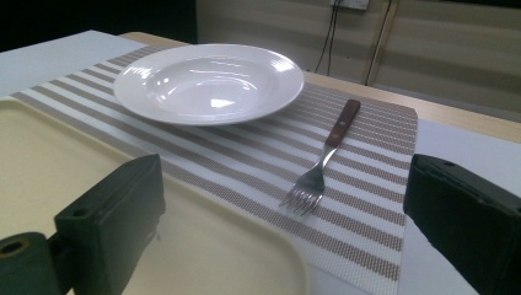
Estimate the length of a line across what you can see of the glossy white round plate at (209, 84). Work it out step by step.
Actual size ~ 20.1 cm
Edges: (114, 84), (304, 84)
Apparent size = 304 - 114 = 190 px
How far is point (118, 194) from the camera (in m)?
0.067
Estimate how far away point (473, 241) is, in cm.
6.5
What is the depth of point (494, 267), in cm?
6.1
